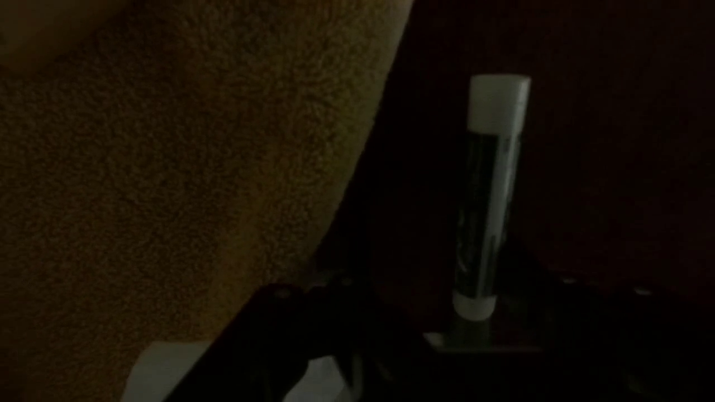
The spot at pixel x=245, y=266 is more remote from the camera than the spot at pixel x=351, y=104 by 3 centimeters.
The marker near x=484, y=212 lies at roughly 14 centimeters from the camera.
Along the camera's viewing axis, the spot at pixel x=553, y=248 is 16 centimeters out.
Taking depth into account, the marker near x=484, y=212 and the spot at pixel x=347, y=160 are 5 centimeters apart.
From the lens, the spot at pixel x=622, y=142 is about 15 centimeters away.
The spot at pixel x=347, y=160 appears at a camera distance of 13 centimeters.
